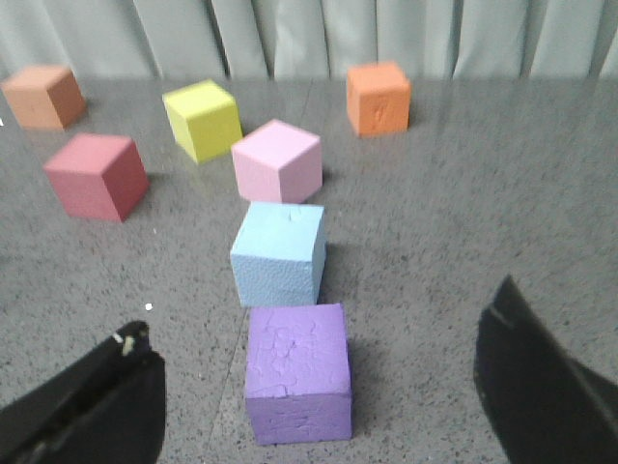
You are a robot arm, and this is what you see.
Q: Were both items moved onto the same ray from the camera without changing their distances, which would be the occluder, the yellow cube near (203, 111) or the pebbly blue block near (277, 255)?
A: the pebbly blue block
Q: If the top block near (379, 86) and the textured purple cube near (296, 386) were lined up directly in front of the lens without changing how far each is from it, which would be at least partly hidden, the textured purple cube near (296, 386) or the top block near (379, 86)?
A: the top block
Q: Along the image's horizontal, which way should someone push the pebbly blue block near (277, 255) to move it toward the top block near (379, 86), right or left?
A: right
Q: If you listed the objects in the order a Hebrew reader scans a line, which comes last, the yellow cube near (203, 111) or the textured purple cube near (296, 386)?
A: the yellow cube
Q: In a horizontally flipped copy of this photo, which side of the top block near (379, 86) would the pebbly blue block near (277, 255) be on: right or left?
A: right
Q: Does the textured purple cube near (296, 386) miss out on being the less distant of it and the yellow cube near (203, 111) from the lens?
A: no
